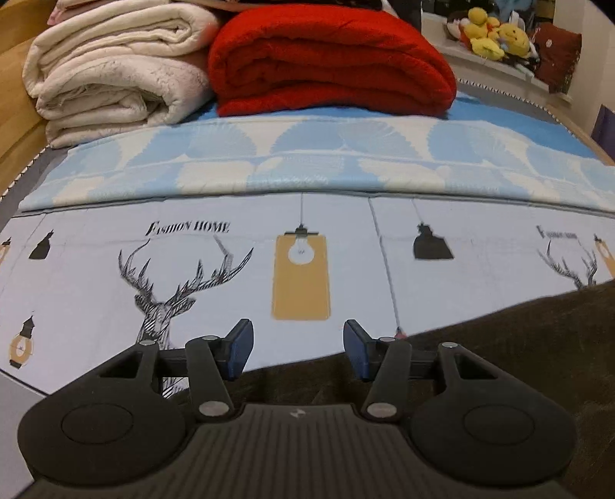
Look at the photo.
Operator: How far off is the pale sheet near x=96, y=291 from whoever took this picture? Use inches.
Robot: 11.4in.
Operator: Identify the one closer to the camera: the point at x=504, y=184 or the point at x=345, y=265.
Robot: The point at x=345, y=265.
Operator: What distance separates the point at x=266, y=262 from the camera? Use inches.
Robot: 12.4in.
